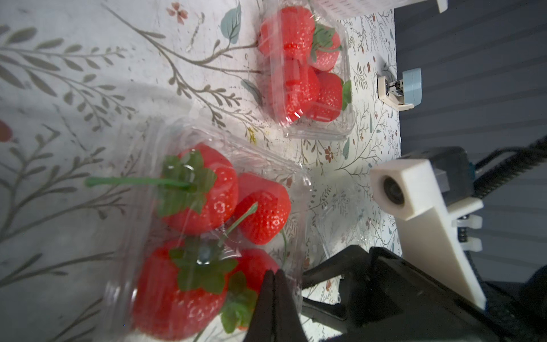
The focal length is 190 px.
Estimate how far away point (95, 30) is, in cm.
8.4
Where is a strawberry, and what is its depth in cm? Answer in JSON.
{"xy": [293, 19], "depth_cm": 12.8}
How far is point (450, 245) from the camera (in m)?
0.10
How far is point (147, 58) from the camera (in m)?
0.10
